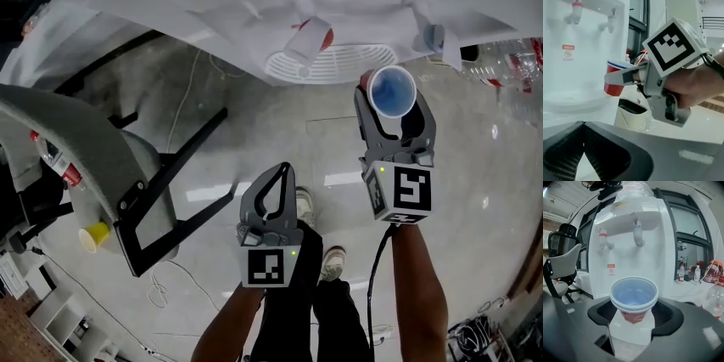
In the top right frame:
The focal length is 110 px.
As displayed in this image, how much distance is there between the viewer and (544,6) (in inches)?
4.19

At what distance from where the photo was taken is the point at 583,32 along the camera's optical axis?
22.2 cm

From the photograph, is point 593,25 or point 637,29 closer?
point 593,25

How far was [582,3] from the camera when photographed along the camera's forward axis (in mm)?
192

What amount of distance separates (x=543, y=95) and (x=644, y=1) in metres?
1.862

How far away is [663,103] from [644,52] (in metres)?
1.356

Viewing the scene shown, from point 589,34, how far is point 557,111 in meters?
0.212

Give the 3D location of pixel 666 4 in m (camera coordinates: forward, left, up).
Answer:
(1.329, -0.582, 1.127)

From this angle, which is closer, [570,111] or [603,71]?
[570,111]

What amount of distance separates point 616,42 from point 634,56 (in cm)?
144.6

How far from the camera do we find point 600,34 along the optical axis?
268 mm

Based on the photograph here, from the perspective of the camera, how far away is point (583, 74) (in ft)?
0.851

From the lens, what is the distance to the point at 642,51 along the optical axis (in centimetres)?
147.7

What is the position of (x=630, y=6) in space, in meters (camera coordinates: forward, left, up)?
(1.250, -0.062, 1.102)

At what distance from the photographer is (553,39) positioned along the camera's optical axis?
162 millimetres

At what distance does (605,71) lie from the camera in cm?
32.2

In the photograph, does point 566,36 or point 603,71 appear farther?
point 603,71

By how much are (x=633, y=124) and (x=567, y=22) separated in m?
0.700

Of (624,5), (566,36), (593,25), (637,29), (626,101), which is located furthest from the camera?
(637,29)

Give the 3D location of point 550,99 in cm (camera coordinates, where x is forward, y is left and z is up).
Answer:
(18.0, 16.7, -2.7)

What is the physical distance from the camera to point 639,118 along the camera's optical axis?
0.750 m

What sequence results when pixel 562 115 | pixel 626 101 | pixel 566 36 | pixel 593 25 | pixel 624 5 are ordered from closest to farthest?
pixel 566 36 → pixel 562 115 → pixel 593 25 → pixel 624 5 → pixel 626 101

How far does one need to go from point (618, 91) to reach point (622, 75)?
0.059 meters
